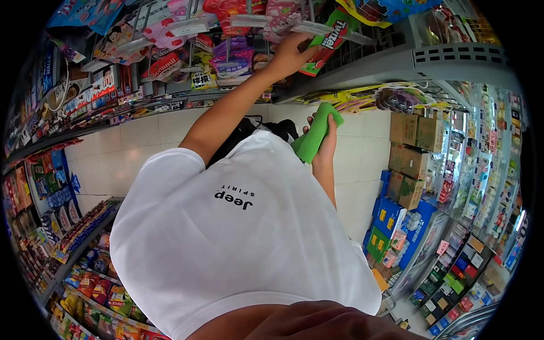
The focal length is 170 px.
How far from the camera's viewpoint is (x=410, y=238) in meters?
1.39

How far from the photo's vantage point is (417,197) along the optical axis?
51.17 inches

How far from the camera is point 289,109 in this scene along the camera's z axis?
1.31 metres

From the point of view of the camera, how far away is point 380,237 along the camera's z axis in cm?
167.4

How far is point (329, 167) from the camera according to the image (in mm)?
434

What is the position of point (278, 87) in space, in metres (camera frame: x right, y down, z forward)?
(0.054, -0.418, 0.791)

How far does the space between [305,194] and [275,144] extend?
0.16 m

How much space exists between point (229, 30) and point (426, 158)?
201.4 centimetres

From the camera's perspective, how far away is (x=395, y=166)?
1.56 metres

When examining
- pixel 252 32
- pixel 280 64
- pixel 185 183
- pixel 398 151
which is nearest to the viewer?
pixel 185 183

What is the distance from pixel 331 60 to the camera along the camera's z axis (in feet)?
1.35

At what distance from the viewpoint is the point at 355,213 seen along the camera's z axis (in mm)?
1834

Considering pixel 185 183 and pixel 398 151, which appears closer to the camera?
pixel 185 183

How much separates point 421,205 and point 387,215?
469 millimetres

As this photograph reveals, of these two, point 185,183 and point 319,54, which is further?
point 319,54

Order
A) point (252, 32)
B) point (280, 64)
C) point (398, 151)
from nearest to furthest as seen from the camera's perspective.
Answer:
point (280, 64) → point (252, 32) → point (398, 151)

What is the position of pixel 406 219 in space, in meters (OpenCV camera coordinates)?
(1.530, 0.521, 1.414)

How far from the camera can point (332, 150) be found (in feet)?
1.37

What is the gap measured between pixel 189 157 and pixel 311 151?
10.95 inches

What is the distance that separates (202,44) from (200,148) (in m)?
0.40

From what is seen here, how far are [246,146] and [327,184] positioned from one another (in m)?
0.23

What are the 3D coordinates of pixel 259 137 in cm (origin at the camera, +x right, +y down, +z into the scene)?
(-1.8, -8.2, 41.1)
